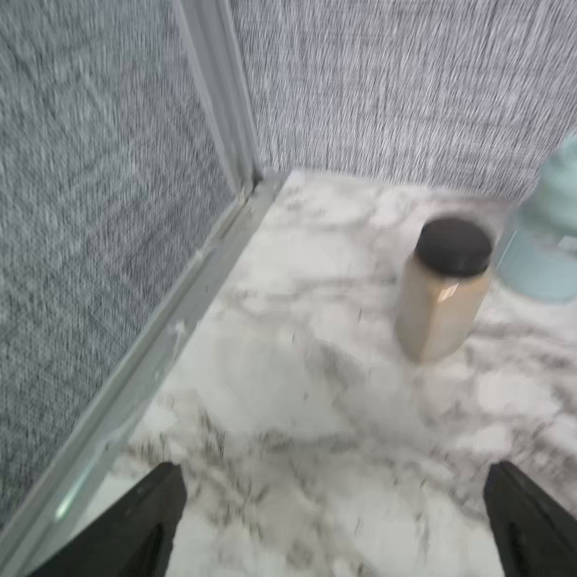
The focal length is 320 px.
the teal jar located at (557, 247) left-right offset from the gripper axis - Right by 17.1 centimeters
camera depth of the teal jar - 24.1 centimeters
